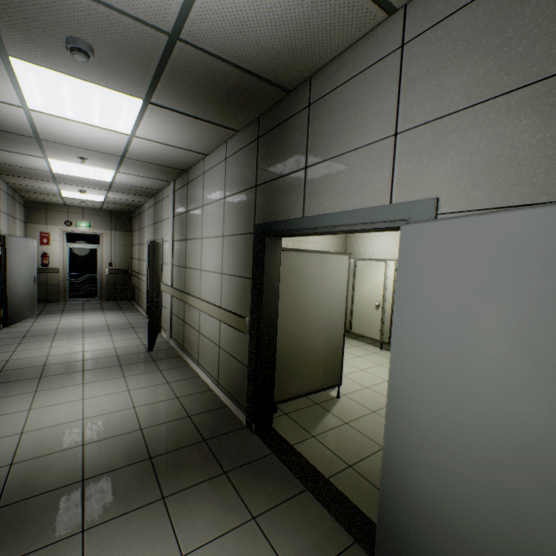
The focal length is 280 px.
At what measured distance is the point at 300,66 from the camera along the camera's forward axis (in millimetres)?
2147

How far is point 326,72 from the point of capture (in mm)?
2131

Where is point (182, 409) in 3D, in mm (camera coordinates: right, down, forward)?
(-1144, 1569, 3383)

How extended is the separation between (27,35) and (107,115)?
1106mm

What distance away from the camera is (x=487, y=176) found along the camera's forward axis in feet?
4.19

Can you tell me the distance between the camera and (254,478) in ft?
7.77

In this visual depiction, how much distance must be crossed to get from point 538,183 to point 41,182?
8.37 m

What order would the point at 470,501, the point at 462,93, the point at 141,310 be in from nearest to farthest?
1. the point at 470,501
2. the point at 462,93
3. the point at 141,310

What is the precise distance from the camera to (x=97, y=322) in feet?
23.9

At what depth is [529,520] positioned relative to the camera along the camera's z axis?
0.91m

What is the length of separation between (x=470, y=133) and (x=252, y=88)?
1.84m

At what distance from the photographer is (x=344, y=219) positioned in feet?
6.37

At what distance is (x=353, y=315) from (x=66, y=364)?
568cm

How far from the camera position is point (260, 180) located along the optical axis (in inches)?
115

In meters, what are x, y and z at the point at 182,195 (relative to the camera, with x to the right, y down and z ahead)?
(-1.76, -1.52, 5.25)

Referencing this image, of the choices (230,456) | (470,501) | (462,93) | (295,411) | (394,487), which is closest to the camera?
(470,501)

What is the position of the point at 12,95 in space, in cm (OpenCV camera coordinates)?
(-256, -176, 276)

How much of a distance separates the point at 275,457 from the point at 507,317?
2.39 meters

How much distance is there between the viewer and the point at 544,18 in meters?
1.13

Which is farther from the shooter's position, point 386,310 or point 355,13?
point 386,310

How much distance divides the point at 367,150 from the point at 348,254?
1.99 meters

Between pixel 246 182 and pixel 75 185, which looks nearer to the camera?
pixel 246 182
